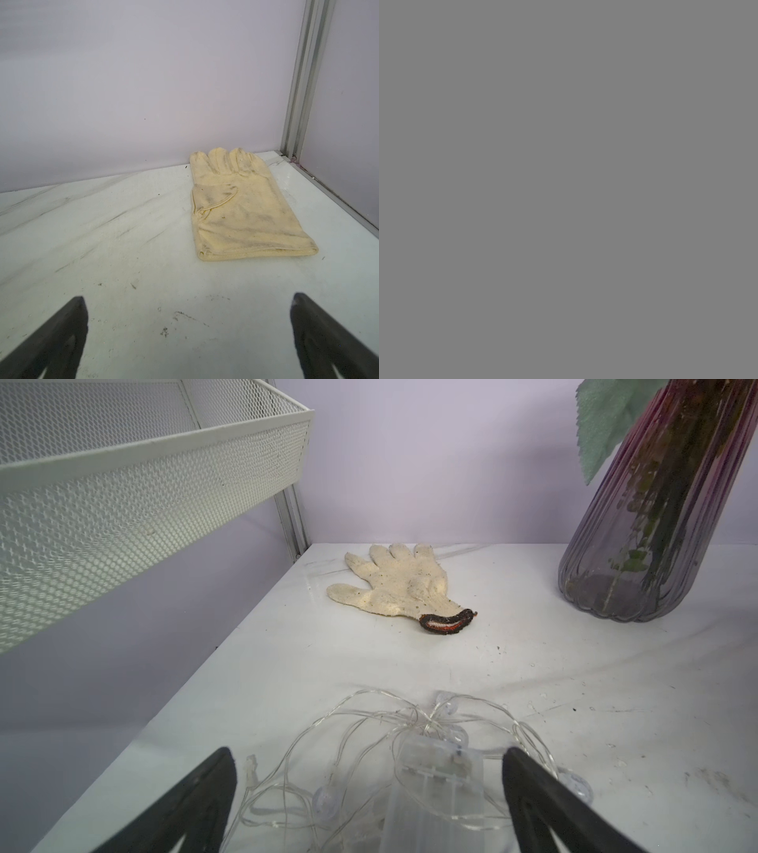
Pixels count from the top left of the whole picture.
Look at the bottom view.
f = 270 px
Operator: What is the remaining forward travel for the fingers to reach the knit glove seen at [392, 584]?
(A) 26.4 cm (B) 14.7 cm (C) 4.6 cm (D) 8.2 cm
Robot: A
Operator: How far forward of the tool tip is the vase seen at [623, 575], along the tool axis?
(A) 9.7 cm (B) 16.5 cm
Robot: B
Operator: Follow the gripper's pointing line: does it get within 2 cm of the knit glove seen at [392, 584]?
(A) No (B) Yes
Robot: A
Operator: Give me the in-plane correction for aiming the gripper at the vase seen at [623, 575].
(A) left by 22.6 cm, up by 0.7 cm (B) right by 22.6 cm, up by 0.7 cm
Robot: B
